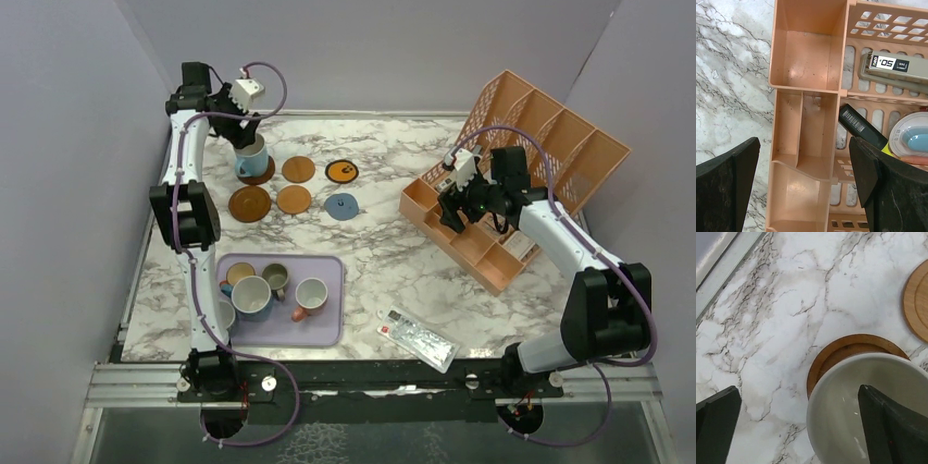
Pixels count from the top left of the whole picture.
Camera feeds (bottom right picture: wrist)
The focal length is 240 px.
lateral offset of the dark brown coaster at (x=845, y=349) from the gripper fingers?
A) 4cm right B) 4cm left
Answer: A
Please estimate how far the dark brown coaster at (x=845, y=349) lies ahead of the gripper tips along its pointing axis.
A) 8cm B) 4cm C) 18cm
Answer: A
